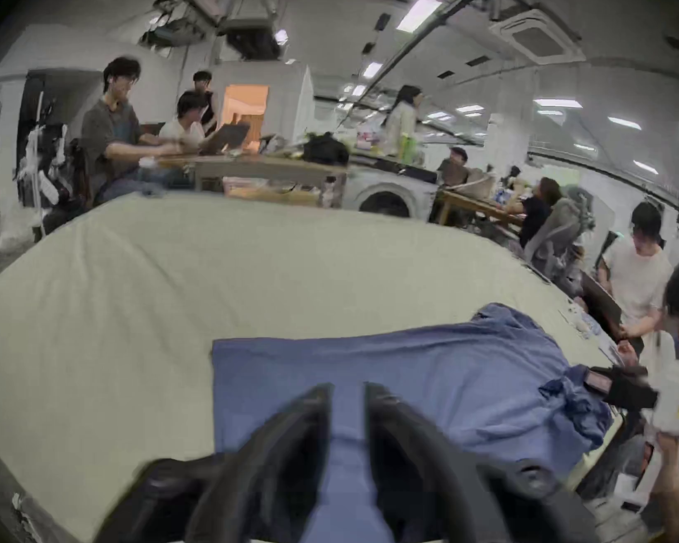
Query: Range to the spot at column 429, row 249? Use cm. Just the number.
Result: 76.8
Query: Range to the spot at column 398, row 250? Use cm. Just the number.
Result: 69.0
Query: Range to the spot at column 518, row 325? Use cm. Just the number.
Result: 39.5
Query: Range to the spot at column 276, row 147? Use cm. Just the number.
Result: 122.9
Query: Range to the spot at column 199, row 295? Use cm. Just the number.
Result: 33.3
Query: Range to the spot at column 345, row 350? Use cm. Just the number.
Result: 29.5
